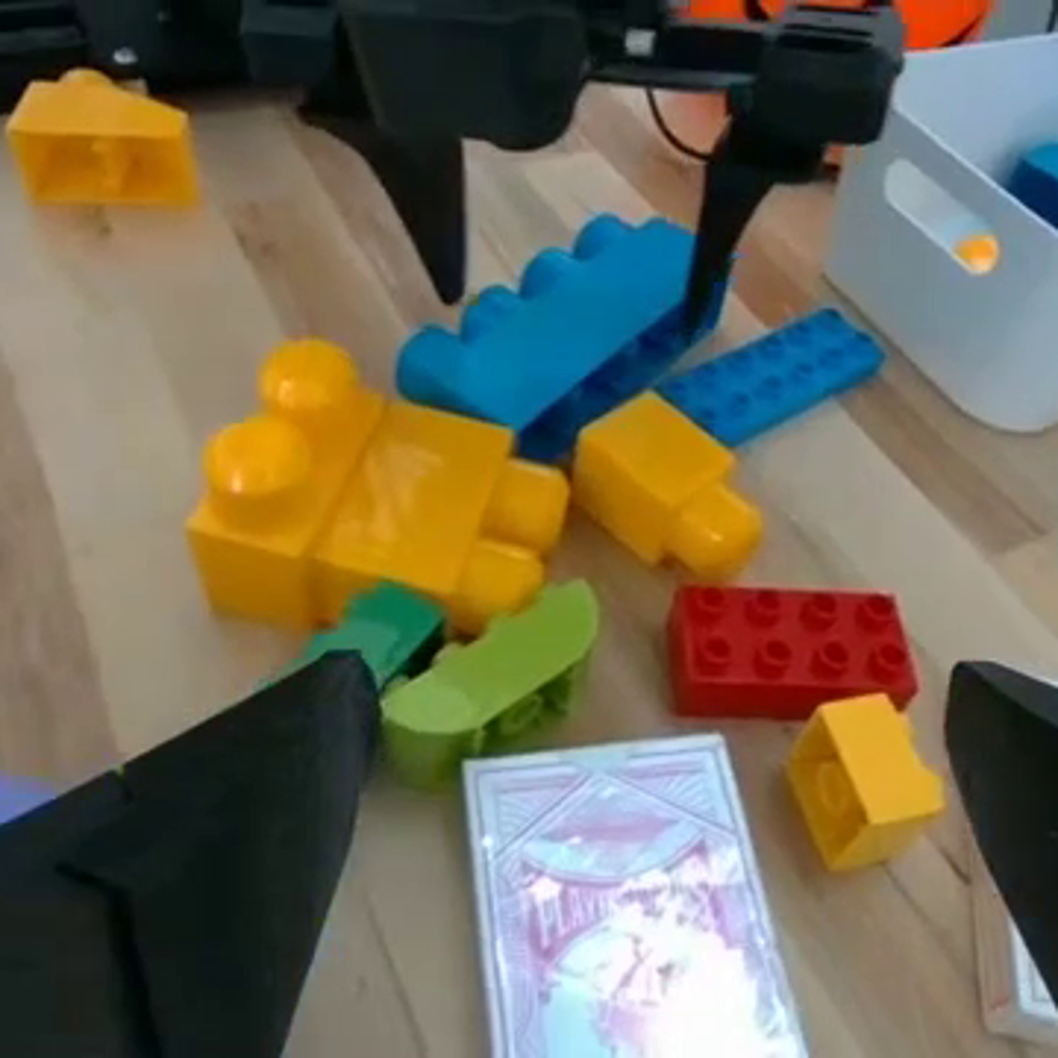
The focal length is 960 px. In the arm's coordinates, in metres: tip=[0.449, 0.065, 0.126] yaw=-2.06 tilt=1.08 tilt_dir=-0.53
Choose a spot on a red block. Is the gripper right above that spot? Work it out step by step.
Red block: pixel (780, 650)
Where the gripper would land: (575, 999)
Gap right in the image ≈ 0.055 m
Gap up in the image ≈ 0.089 m
Image right, in the arm's axes = (cos(yaw), sin(yaw)) = (cos(-2.06), sin(-2.06)) = (-0.470, -0.883)
Image up, in the arm's axes = (-sin(yaw), cos(yaw)) = (0.883, -0.470)
Move = gap right × image right + gap up × image up = 0.055 × (-0.470, -0.883) + 0.089 × (0.883, -0.470) = (0.053, -0.090) m
New position = tip + move = (0.449, 0.065) + (0.053, -0.090) = (0.502, -0.025) m
Length of the move = √(0.053² + (-0.090)²) = 0.104 m
Lined up (within 0.02 m)? 0.104 ≥ 0.02, so no
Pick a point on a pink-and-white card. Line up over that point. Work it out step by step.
Pink-and-white card: pixel (627, 936)
Where the gripper would land: (575, 999)
Gap right in the image ≈ 0.011 m
Gap up in the image ≈ 0.014 m
Image right, in the arm's axes = (cos(yaw), sin(yaw)) = (cos(-2.06), sin(-2.06)) = (-0.470, -0.883)
Image up, in the arm's axes = (-sin(yaw), cos(yaw)) = (0.883, -0.470)
Move = gap right × image right + gap up × image up = 0.011 × (-0.470, -0.883) + 0.014 × (0.883, -0.470) = (0.007, -0.016) m
New position = tip + move = (0.449, 0.065) + (0.007, -0.016) = (0.456, 0.049) m
Length of the move = √(0.007² + (-0.016)²) = 0.017 m
Lined up before moving (within 0.02 m)? 0.017 < 0.02, so yes
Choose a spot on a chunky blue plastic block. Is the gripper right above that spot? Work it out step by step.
Chunky blue plastic block: pixel (745, 392)
Where the gripper would land: (575, 999)
Gap right in the image ≈ 0.058 m
Gap up in the image ≈ 0.199 m
Image right, in the arm's axes = (cos(yaw), sin(yaw)) = (cos(-2.06), sin(-2.06)) = (-0.470, -0.883)
Image up, in the arm's axes = (-sin(yaw), cos(yaw)) = (0.883, -0.470)
Move = gap right × image right + gap up × image up = 0.058 × (-0.470, -0.883) + 0.199 × (0.883, -0.470) = (0.148, -0.145) m
New position = tip + move = (0.449, 0.065) + (0.148, -0.145) = (0.597, -0.080) m
Length of the move = √(0.148² + (-0.145)²) = 0.207 m
Lined up (within 0.02 m)? 0.207 ≥ 0.02, so no
